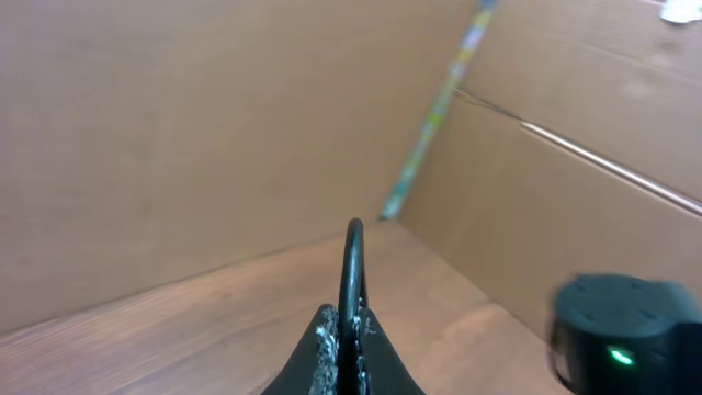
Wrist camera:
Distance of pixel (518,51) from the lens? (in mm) Roughly 837 mm
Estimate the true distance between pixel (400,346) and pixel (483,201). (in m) Roughly 0.443 m
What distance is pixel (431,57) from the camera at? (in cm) Roughly 84.3 cm
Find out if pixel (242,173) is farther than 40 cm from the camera Yes
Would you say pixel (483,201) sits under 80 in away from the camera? Yes
